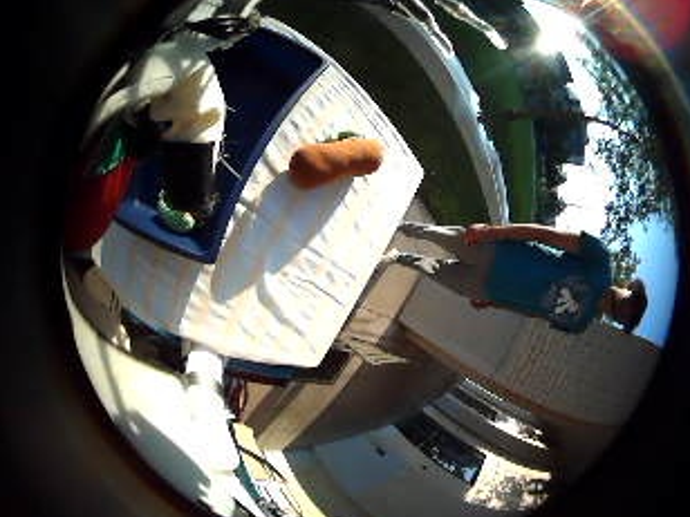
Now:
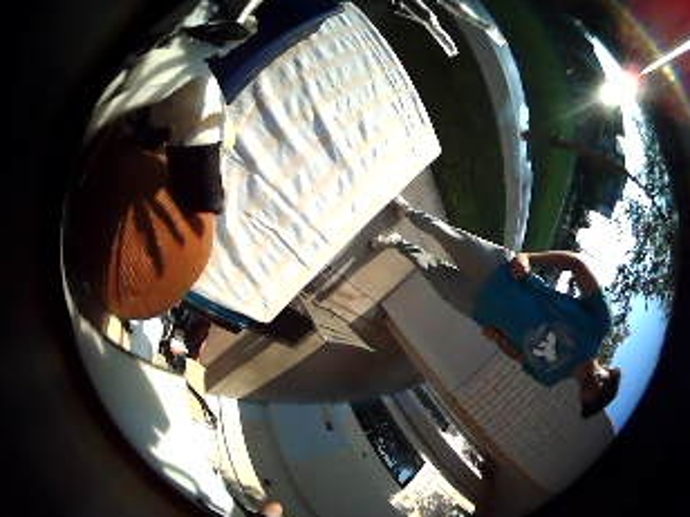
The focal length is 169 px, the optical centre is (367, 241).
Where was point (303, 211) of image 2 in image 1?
[332, 258]
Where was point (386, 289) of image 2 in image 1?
[399, 304]
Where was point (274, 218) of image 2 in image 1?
[309, 271]
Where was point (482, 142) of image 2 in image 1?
[447, 141]
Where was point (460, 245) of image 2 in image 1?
[455, 239]
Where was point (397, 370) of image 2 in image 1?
[433, 375]
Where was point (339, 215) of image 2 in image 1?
[361, 253]
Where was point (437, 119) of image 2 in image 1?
[406, 137]
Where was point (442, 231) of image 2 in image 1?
[436, 234]
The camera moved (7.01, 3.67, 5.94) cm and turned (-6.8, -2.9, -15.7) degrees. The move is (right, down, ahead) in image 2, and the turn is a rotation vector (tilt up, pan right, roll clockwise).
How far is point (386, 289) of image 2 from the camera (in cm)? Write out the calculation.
In image 1: (399, 304)
Lens distortion: small
Without the rotation = (399, 304) rotated by (6.8, 2.9, 15.7) degrees = (391, 290)
Shift in x = 391 - 386 = 5 px, too small to triangulate
Depth ~ 180.3 cm
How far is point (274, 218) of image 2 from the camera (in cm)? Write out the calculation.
In image 1: (309, 271)
Lens distortion: too large to triangulate
Depth ~ 31.6 cm
